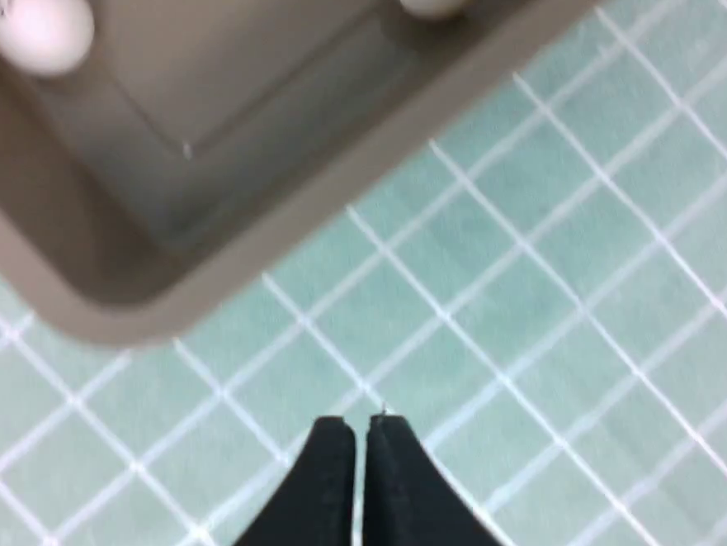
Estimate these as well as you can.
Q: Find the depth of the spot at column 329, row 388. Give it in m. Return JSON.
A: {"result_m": 0.319}
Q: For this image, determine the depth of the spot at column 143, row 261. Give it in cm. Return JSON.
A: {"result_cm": 30.4}
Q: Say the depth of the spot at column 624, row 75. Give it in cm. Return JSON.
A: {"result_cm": 33.7}
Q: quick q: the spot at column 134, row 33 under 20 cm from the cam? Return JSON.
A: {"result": false}
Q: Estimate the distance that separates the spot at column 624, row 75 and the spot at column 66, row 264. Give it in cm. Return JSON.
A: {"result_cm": 24.8}
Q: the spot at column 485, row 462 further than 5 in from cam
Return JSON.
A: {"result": true}
